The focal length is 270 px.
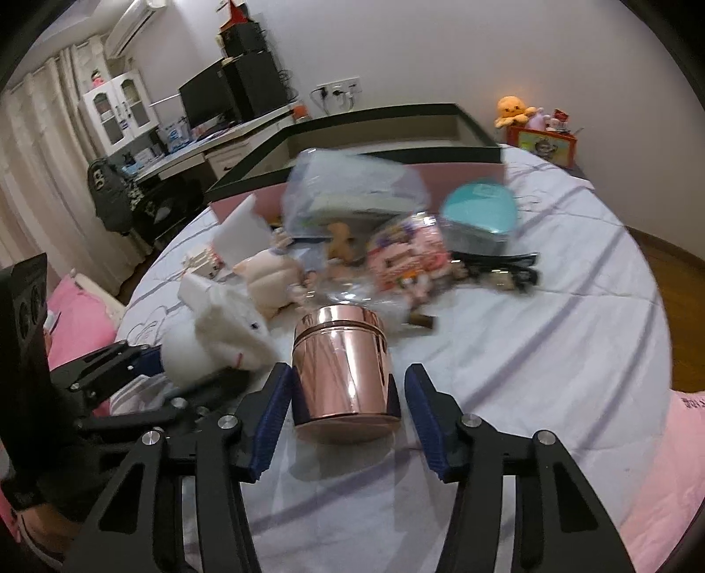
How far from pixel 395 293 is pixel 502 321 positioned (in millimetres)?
64

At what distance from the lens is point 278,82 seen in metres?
1.083

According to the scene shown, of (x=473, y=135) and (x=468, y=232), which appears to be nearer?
(x=468, y=232)

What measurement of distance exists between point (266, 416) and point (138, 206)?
6.395ft

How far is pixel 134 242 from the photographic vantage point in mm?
1915

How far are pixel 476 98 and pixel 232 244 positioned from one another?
4.509 ft

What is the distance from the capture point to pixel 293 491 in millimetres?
102

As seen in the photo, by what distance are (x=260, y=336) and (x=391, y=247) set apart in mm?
90

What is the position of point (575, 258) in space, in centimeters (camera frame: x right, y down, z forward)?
(16.9, -3.3, 14.7)

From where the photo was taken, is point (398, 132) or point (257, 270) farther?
point (398, 132)

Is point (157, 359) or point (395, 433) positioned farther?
point (157, 359)

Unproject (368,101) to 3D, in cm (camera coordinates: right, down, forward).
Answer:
(11.0, -105.8, 114.3)

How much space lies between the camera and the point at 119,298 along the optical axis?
71.10 inches

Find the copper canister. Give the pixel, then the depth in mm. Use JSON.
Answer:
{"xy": [344, 370], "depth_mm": 97}

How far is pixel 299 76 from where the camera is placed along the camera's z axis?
111.5cm

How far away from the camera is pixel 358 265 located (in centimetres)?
18.5

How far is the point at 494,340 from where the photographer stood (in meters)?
0.129

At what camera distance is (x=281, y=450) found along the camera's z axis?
0.383 feet
